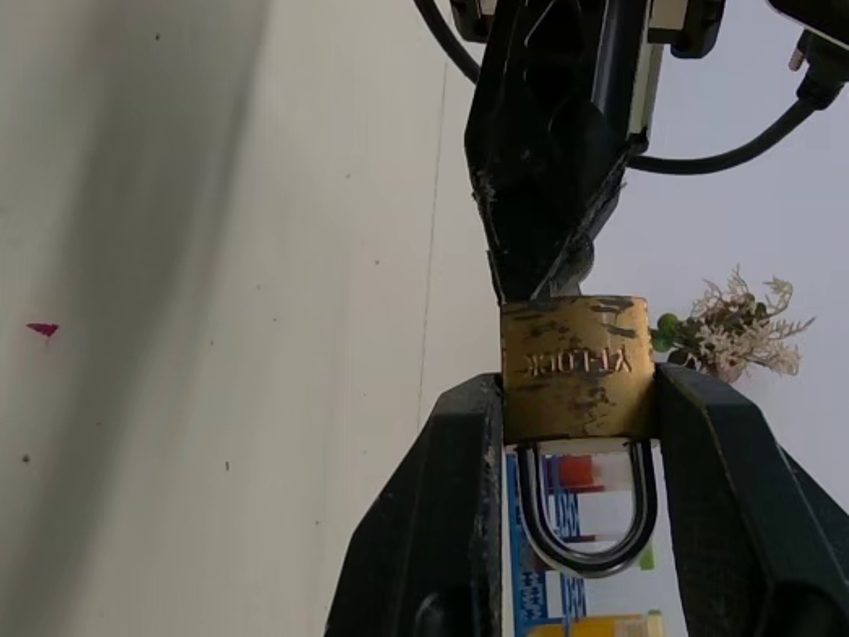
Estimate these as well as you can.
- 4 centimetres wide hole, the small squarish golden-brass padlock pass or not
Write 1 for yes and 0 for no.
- 1
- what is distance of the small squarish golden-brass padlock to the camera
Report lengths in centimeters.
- Around 9.8 centimetres.
